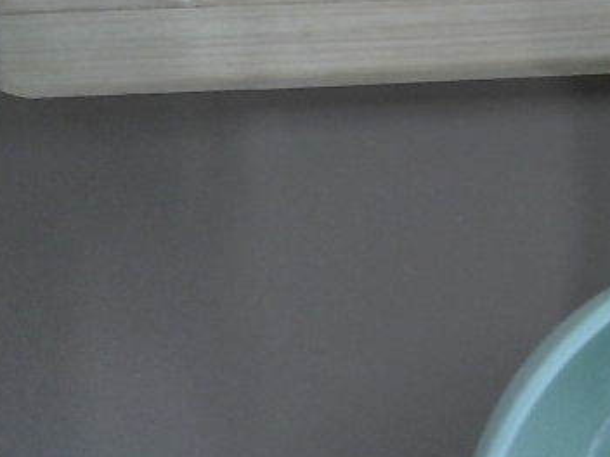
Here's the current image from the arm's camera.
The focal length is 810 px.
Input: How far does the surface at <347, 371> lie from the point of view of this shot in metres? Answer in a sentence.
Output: The camera sees the surface at <347, 371> at a depth of 0.230 meters.
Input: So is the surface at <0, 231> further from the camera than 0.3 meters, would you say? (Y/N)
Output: N
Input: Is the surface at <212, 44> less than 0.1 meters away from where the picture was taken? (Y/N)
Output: N
